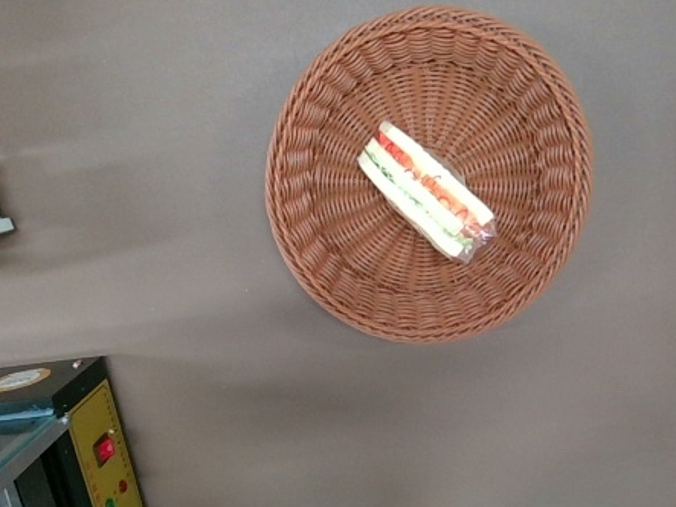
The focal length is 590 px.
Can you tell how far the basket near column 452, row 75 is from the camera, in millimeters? 540
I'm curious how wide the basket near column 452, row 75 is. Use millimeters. 287
